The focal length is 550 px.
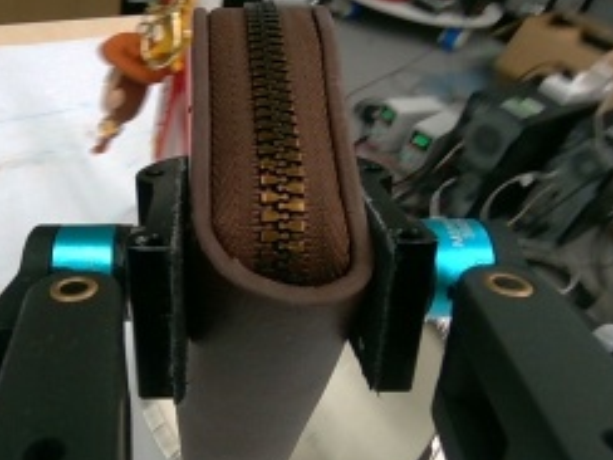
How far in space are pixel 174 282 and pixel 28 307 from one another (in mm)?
23

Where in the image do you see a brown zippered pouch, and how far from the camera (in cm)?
[265, 247], 9.3 cm

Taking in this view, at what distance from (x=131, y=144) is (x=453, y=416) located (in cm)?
39.9

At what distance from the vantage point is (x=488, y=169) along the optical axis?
152.6 cm

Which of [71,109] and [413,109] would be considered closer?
[71,109]

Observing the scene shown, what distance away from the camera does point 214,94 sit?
0.351ft

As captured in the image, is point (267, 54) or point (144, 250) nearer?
point (144, 250)

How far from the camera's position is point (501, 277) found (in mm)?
82

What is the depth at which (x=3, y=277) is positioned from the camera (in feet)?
0.971

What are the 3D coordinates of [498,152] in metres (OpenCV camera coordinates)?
(0.478, -0.198, 1.490)

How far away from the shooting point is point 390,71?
7.616 feet

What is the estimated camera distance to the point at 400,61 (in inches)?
95.53

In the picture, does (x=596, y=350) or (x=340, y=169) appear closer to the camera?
(x=596, y=350)

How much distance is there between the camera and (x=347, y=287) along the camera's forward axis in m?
0.091

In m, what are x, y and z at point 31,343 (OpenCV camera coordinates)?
(-0.032, 0.013, 0.059)

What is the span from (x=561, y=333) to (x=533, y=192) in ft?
5.262

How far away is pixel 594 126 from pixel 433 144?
387 mm

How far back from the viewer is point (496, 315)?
73mm
